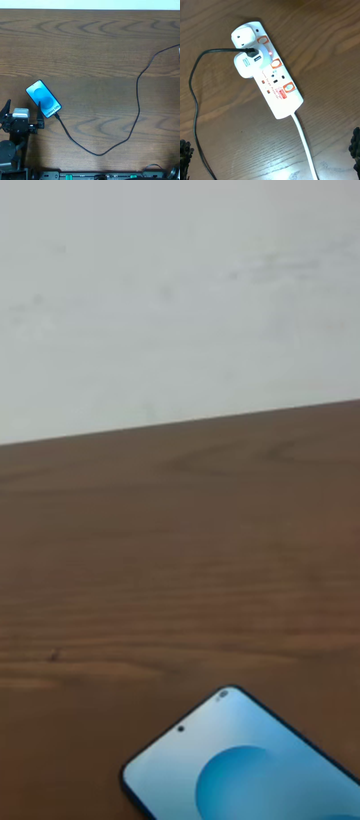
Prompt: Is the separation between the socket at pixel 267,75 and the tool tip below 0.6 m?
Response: Yes

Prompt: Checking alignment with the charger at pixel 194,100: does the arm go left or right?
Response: Left

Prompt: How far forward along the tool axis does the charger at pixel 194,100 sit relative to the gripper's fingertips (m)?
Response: Around 0.265 m

